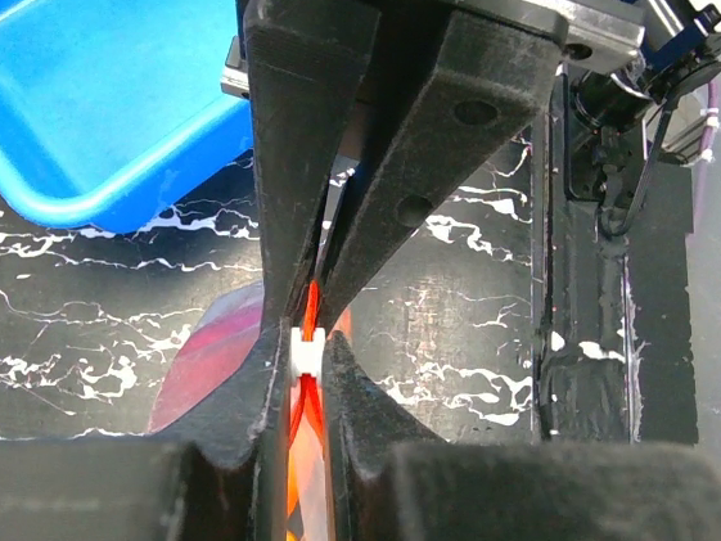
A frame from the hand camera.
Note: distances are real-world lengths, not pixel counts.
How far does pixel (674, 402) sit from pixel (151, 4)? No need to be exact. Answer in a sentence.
Going straight from pixel (151, 4) to pixel (674, 402) covers 57 centimeters.
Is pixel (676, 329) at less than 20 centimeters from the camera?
Nope
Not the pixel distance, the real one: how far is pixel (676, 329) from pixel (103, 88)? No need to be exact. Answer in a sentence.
The segment joining pixel (676, 329) and pixel (103, 88) has a length of 53 centimeters.
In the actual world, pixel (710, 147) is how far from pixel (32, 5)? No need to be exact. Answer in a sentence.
The 3D distance between pixel (710, 147) and pixel (32, 5) comes to 63 centimeters.
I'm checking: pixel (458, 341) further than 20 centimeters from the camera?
Yep
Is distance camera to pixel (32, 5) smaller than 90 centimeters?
Yep
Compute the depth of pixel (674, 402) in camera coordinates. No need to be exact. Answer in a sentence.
The distance from the camera to pixel (674, 402) comes out to 46 centimeters.
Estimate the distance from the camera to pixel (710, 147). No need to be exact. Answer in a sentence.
Measured from the camera, pixel (710, 147) is 54 centimeters away.
